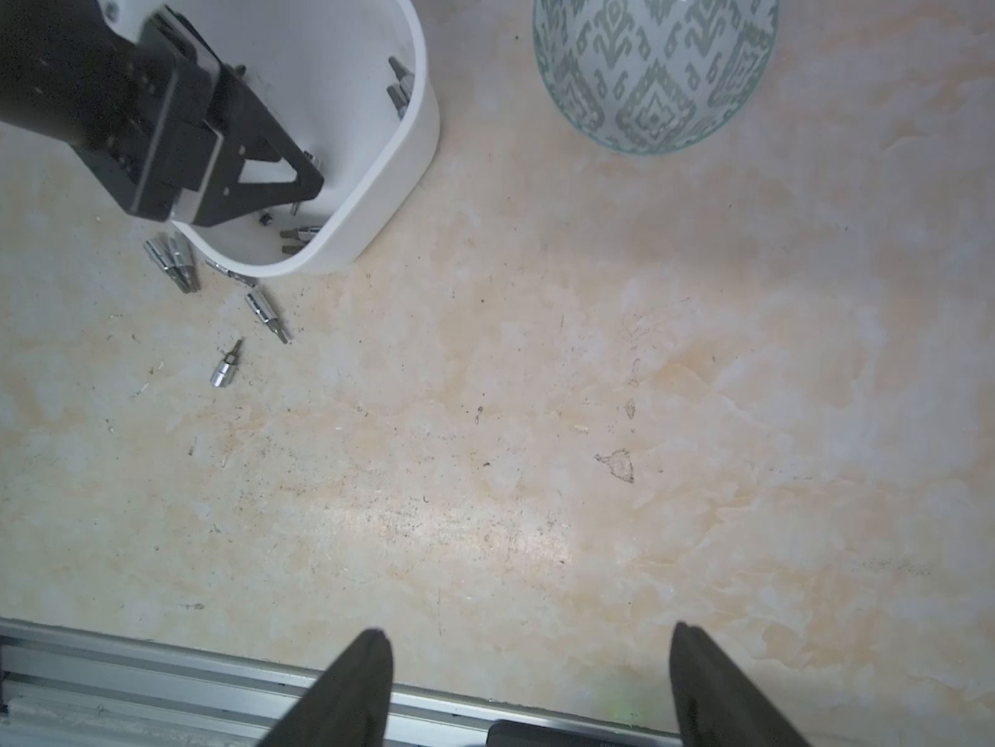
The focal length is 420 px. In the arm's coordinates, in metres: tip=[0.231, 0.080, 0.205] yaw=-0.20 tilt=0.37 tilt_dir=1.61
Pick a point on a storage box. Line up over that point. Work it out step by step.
Storage box: at (405, 152)
Where the gripper would land: (561, 442)
Offset right in the image: about -0.084 m
Offset up in the image: about 0.157 m
Image right, in the arm's axes = (cos(yaw), sin(yaw)) = (cos(-0.20), sin(-0.20)) = (0.980, -0.199)
Image up, in the arm's axes = (-sin(yaw), cos(yaw)) = (0.199, 0.980)
Move = offset right * image right + offset up * image up = -0.084 * (0.980, -0.199) + 0.157 * (0.199, 0.980) = (-0.051, 0.171) m
Goal = tip + move = (0.231, 0.080) + (-0.051, 0.171) = (0.180, 0.251) m
Length of the move = sqrt((-0.051)^2 + 0.171^2) = 0.178 m
Lined up before moving (within 0.02 m)? 0.178 >= 0.02, so no
